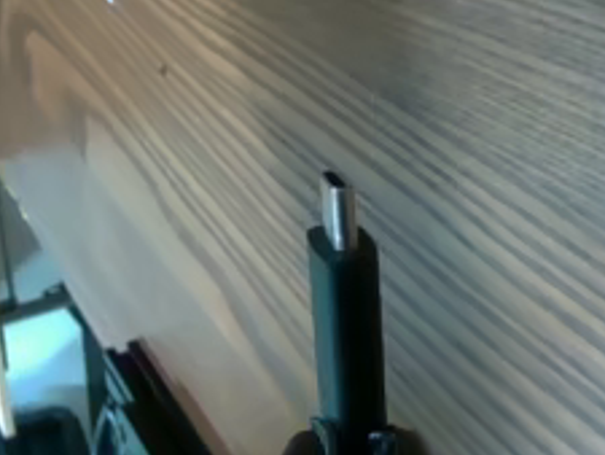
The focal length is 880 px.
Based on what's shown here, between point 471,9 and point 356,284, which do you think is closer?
point 356,284

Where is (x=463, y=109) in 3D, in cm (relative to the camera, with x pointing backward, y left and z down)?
(-19.6, -3.7, -2.7)

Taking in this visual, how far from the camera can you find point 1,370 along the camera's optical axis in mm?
2213

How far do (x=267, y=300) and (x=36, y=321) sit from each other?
2.208 metres

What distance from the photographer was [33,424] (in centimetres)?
246.4

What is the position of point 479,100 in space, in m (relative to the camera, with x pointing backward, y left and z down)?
(-0.190, -0.040, -0.028)

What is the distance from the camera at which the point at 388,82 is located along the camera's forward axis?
0.721 feet

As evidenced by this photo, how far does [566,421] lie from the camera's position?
0.192 m

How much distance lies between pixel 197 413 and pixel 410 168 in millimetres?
250

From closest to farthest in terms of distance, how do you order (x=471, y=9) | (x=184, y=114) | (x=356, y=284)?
1. (x=356, y=284)
2. (x=471, y=9)
3. (x=184, y=114)

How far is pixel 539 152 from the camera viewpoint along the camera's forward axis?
0.178 metres

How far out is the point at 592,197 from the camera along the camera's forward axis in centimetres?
16.8

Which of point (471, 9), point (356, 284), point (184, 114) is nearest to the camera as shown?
point (356, 284)

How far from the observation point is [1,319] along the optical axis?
230.7 centimetres

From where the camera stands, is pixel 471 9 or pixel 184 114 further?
pixel 184 114

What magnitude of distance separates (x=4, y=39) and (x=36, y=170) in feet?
0.332

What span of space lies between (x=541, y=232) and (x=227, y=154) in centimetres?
16.5

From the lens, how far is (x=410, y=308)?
23.7cm

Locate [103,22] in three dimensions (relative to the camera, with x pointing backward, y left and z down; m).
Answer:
(-0.421, 0.095, -0.099)

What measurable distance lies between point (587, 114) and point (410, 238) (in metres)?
0.075

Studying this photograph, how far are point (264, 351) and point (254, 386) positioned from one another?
2.5cm

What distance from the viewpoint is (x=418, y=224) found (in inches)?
8.84
